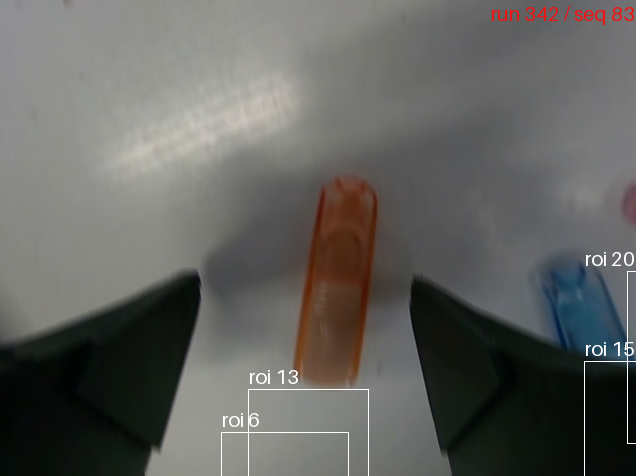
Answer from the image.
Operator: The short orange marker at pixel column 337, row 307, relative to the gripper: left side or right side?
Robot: right
